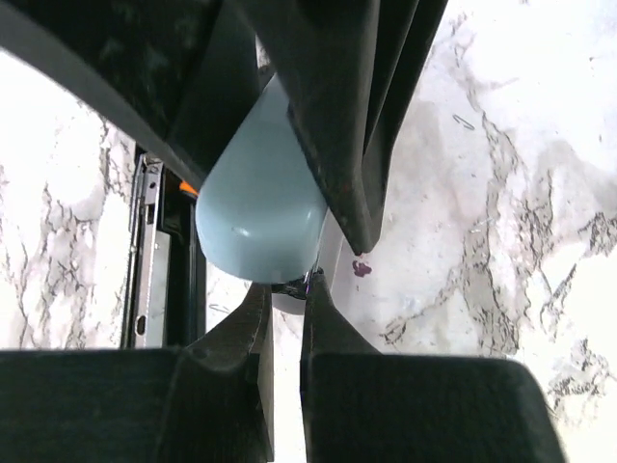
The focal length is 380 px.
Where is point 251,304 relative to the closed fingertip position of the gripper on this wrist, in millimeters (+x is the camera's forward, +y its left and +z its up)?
(-38, 11, -1)

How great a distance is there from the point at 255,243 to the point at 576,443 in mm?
157

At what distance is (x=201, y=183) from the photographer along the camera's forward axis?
0.092m

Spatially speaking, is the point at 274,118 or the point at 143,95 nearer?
the point at 143,95

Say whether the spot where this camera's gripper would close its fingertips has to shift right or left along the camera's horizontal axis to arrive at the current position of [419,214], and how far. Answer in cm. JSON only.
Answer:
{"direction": "right", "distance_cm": 5.9}

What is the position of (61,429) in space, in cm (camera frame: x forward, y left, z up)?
(3.0, 2.0, -1.6)

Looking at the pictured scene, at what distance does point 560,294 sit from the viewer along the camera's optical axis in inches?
6.31

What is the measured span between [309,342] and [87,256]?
202 millimetres

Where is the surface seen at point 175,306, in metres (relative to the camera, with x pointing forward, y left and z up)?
(0.193, 0.070, -0.036)

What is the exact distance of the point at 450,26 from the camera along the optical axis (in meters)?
0.202

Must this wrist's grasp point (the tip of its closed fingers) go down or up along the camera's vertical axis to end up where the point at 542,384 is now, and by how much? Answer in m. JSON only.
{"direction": "down", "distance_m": 0.042}

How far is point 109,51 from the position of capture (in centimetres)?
6.4

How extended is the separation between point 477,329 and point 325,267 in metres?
0.072

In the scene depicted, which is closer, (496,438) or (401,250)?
(496,438)

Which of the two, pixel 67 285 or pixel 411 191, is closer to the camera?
pixel 411 191

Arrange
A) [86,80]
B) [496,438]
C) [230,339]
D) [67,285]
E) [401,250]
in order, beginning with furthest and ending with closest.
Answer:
[67,285] > [401,250] > [230,339] > [86,80] > [496,438]

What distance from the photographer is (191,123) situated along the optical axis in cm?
8.7

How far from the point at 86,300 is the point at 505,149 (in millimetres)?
245

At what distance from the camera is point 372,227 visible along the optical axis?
0.104m

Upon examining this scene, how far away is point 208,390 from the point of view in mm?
46

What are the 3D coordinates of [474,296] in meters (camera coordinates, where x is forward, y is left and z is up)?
(0.169, -0.073, -0.027)

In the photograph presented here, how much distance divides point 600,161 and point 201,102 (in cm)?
17.4

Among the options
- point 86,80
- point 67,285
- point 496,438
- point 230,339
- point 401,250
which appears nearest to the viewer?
point 496,438

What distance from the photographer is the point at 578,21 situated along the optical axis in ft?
0.604

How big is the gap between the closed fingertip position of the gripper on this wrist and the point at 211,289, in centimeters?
7.3

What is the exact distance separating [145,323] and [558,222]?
195mm

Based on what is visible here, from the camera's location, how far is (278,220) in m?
0.078
